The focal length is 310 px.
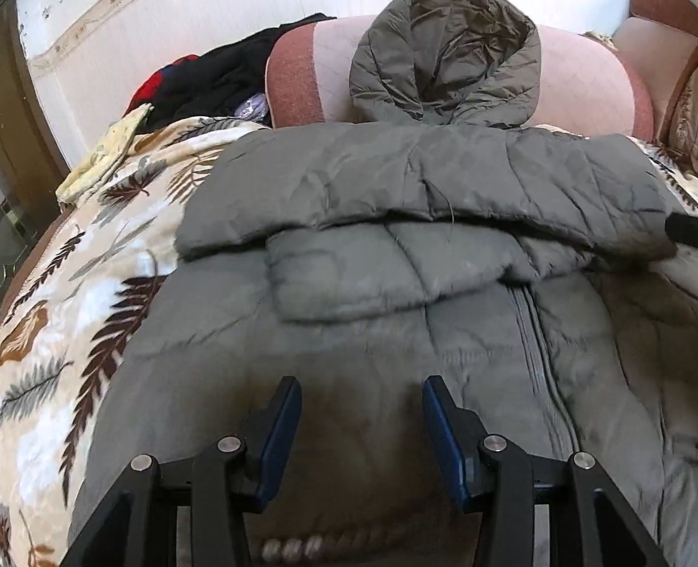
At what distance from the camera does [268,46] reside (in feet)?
1.599

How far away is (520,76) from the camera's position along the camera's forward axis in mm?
301

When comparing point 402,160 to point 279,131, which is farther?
point 279,131

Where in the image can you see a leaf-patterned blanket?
[62, 319]

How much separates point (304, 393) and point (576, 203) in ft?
0.631

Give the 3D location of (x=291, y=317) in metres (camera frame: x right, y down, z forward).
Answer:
(-0.029, 0.017, 0.153)

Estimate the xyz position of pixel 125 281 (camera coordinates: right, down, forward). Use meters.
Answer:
(-0.200, -0.005, 0.226)

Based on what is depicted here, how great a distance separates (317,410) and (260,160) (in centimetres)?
20.0

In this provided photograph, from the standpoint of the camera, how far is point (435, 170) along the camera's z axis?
0.553ft

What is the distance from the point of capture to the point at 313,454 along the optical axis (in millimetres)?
114

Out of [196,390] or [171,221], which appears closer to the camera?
[196,390]

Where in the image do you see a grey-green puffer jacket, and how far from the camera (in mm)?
(416, 319), 156 mm

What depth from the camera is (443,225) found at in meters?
0.164

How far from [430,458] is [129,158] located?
724 millimetres

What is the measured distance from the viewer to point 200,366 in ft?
0.488

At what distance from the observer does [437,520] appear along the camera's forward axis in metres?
0.088

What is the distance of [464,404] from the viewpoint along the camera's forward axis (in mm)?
121

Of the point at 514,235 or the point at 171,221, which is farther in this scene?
the point at 171,221

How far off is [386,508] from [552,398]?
91mm
